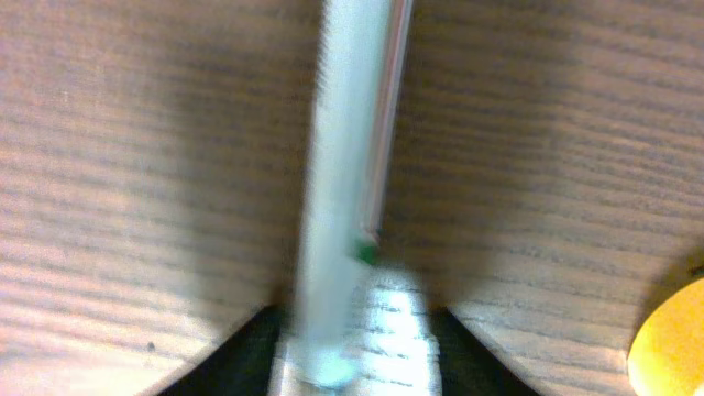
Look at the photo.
Camera distance of the spot at pixel [275, 377]?
=> 3.7 in or so.
Where along the depth axis is the spot at pixel [21, 323], counting from the camera?
=> The depth is 3.8 in.
Taking depth into account, what's the distance between the spot at pixel [275, 377] and the spot at pixel [75, 113]?
=> They're about 3.1 in apart.
Let me know the depth of the spot at pixel [229, 285].
=> Close to 3.6 in.
Say the depth of the spot at pixel [75, 113].
=> Its depth is about 3.1 in.
the depth at the spot at pixel [257, 267]?
=> Around 3.6 in.
I'd like the distance from the camera to the spot at pixel [569, 213].
=> That's 3.4 in.
How far apart, point to point, are the spot at pixel [229, 285] and the spot at pixel [21, 323]?
=> About 2.4 in, straight-line.
